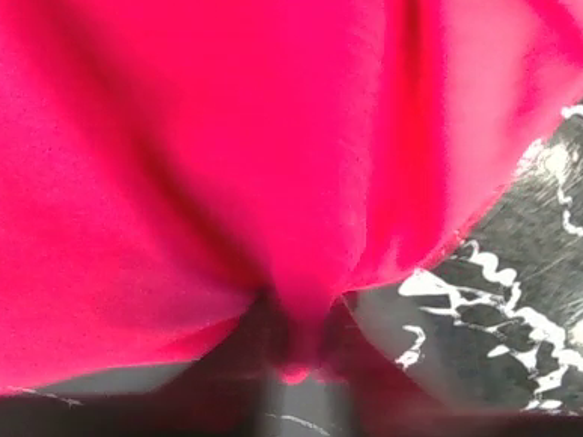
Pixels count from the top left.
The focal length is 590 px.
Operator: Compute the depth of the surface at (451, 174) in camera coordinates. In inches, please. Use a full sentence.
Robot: The camera is separated from the surface at (451, 174) by 4.8in.
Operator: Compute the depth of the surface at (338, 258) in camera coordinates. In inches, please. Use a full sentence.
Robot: The camera is separated from the surface at (338, 258) by 5.2in.
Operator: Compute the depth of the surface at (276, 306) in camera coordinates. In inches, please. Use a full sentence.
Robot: The camera is separated from the surface at (276, 306) by 5.3in.
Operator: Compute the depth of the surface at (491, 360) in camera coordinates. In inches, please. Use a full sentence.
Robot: The camera is separated from the surface at (491, 360) by 6.4in.
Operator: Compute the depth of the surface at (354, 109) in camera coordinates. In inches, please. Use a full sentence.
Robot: The camera is separated from the surface at (354, 109) by 4.6in.
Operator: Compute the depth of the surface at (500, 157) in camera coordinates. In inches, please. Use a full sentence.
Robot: The camera is separated from the surface at (500, 157) by 4.8in.
